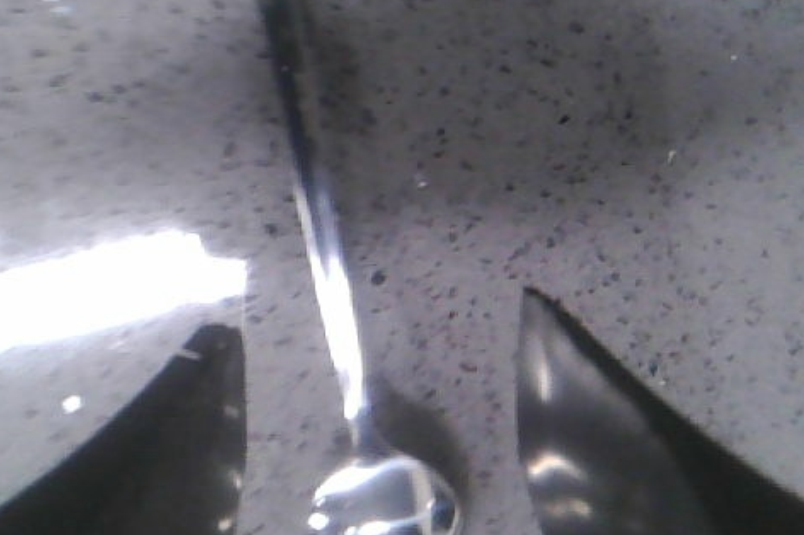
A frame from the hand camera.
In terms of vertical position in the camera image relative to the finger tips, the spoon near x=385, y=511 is further down.
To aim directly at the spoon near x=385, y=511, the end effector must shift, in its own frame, down.
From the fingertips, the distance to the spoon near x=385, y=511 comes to 9.9 cm.
